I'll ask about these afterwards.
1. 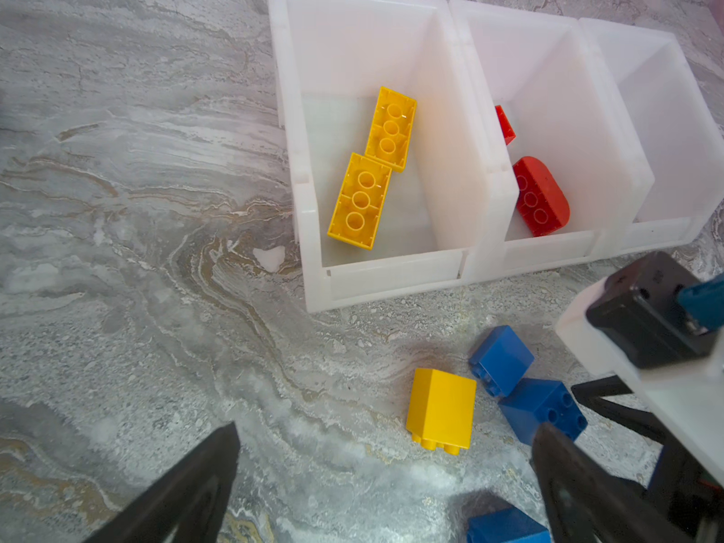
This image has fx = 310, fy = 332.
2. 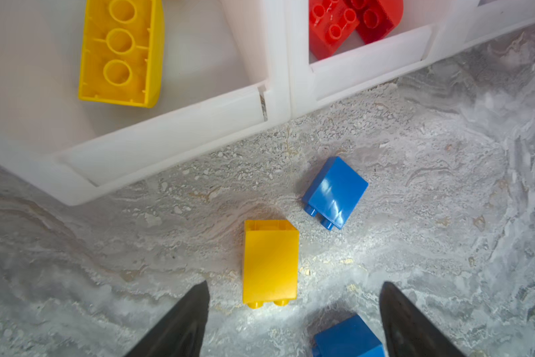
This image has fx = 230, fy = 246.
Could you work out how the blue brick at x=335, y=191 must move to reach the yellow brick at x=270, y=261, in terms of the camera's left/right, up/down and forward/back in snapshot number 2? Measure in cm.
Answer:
4.3 centimeters to the left; 3.5 centimeters down; 2.8 centimeters back
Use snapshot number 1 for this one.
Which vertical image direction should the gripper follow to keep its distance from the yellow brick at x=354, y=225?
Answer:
down
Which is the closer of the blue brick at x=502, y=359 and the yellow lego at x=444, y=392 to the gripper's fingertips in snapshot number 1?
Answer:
the yellow lego
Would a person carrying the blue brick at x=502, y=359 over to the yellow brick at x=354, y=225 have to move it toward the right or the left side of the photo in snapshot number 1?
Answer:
left
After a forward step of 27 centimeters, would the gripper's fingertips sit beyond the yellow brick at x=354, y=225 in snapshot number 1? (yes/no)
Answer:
yes
